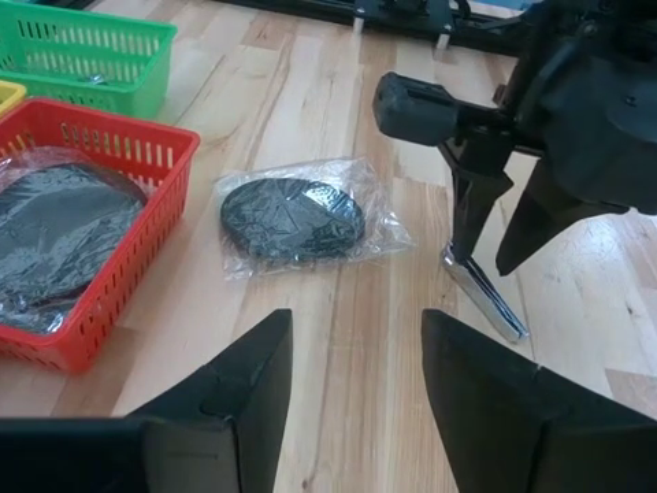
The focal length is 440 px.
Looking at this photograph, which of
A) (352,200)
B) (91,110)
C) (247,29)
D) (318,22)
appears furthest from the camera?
(318,22)

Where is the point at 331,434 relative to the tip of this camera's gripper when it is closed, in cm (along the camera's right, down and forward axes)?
(-0.7, 7.2, 10.5)

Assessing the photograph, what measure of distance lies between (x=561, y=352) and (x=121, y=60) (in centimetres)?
41.0

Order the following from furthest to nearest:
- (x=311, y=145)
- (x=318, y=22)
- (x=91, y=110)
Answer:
(x=318, y=22) → (x=311, y=145) → (x=91, y=110)

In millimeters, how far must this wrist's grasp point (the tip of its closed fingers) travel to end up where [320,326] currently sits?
150

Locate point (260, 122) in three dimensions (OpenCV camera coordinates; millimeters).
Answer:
(-60, -109, 390)

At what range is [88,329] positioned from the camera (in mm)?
196

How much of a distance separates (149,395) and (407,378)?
13.3 cm

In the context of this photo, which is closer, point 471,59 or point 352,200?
point 352,200

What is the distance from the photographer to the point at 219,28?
1.669 feet

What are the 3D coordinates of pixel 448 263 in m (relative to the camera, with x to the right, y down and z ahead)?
(0.080, 0.011, 0.298)

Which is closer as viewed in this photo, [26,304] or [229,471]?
[229,471]

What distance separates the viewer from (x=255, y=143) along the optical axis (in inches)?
14.52

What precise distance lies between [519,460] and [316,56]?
0.494 meters

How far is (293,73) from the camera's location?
0.459 metres

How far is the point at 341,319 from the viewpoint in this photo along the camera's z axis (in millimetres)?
261

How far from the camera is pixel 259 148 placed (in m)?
0.364

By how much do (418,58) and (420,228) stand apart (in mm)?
292

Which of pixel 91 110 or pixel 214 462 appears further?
pixel 91 110

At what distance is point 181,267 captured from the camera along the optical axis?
271 millimetres

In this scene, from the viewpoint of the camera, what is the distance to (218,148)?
358mm

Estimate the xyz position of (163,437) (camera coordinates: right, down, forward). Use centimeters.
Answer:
(-1.3, 1.5, 3.5)

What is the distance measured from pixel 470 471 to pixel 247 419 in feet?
0.148

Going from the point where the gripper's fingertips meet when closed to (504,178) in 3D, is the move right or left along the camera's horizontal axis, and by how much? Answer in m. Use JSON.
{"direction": "right", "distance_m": 0.083}

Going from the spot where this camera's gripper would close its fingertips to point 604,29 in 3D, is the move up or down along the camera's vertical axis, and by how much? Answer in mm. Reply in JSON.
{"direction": "up", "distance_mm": 113}

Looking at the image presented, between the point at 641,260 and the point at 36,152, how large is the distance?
42.2 centimetres

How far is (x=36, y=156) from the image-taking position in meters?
0.258
